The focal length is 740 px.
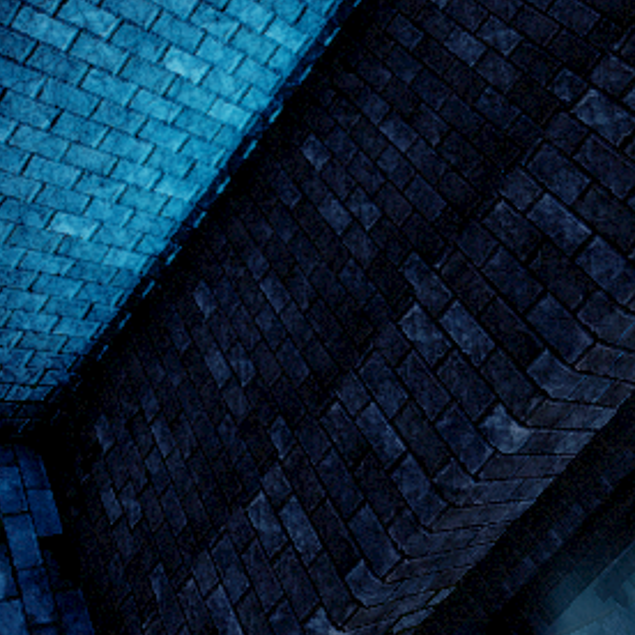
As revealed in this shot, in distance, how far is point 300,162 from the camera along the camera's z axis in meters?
5.81

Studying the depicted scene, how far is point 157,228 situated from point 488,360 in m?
3.49

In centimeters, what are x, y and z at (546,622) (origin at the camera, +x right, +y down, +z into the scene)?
(276, 354, 917)

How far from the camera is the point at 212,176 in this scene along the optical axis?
6.23 meters

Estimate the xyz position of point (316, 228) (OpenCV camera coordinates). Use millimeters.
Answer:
(4, -689, 5568)

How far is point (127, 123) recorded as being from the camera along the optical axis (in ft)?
18.1

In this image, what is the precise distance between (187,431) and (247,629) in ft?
5.95

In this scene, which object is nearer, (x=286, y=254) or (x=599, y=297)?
(x=599, y=297)

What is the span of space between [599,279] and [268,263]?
9.73ft

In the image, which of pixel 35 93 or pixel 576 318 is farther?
pixel 35 93

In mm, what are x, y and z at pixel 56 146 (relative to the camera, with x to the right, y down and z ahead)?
(-1830, -1249, 5393)

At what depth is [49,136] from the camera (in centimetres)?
532

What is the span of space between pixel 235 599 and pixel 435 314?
2127 millimetres

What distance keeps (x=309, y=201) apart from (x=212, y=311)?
1258 millimetres

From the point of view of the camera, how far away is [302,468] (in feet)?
15.2

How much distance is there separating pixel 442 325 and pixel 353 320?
47.0 inches

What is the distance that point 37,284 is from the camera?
6.22 metres

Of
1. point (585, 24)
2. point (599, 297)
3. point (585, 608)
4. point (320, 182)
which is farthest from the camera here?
point (585, 608)

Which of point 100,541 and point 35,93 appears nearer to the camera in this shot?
point 35,93

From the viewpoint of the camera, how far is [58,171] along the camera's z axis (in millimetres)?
5551

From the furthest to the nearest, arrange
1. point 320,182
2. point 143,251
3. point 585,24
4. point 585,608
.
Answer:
point 585,608 → point 143,251 → point 320,182 → point 585,24

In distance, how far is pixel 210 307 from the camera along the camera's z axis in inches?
246

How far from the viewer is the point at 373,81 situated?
212 inches
